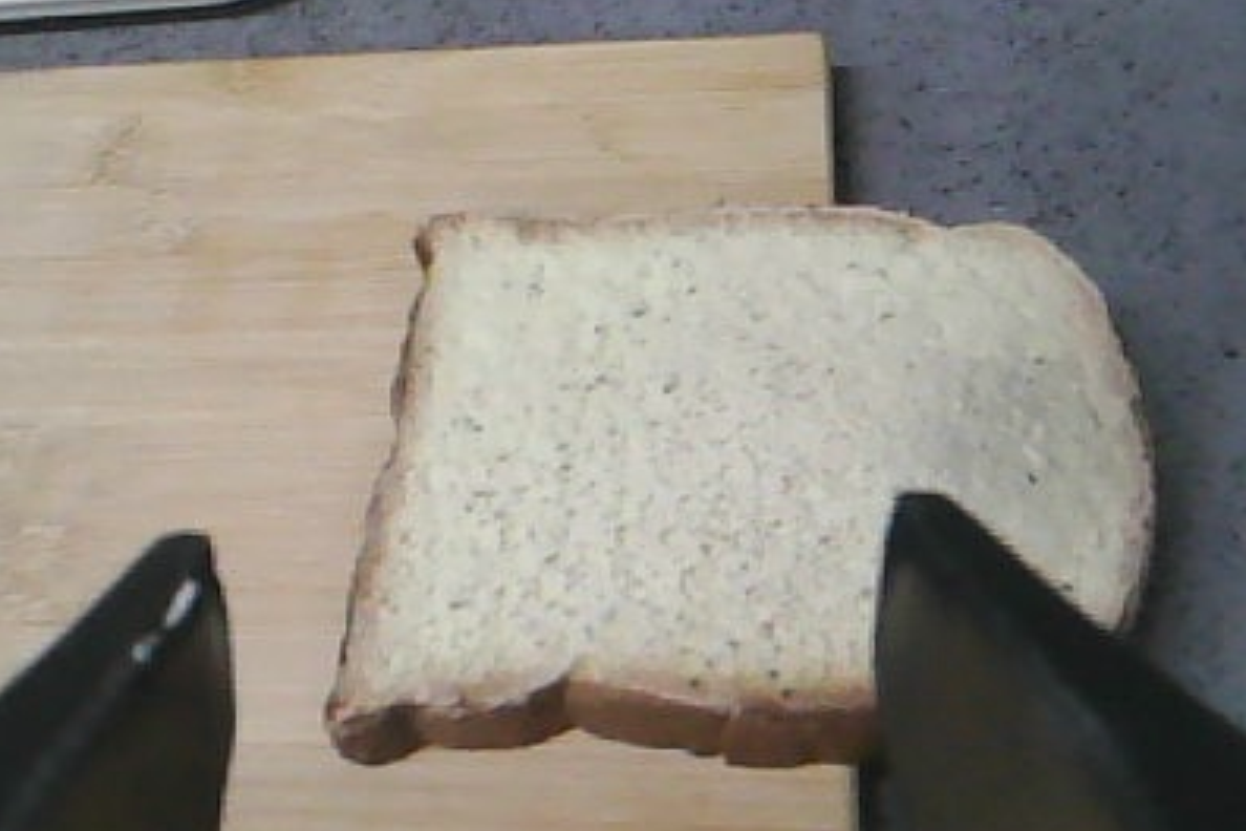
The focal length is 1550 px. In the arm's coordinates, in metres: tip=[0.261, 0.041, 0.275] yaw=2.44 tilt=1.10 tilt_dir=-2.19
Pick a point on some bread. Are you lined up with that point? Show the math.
Bread: at (750, 473)
Going straight down, the gripper lands: below the image
Error right in the image ≈ 0.010 m
Error up in the image ≈ 0.098 m
Image right, in the arm's axes = (cos(yaw), sin(yaw)) = (cos(2.44), sin(2.44)) = (-0.764, 0.645)
Image up, in the arm's axes = (-sin(yaw), cos(yaw)) = (-0.645, -0.764)
Move = error right × image right + error up × image up = 0.010 × (-0.764, 0.645) + 0.098 × (-0.645, -0.764) = (-0.071, -0.068) m
New position = tip + move = (0.261, 0.041) + (-0.071, -0.068) = (0.190, -0.027) m
Length of the move = √((-0.071)² + (-0.068)²) = 0.098 m
Lined up (within 0.02 m)? 0.098 ≥ 0.02, so no
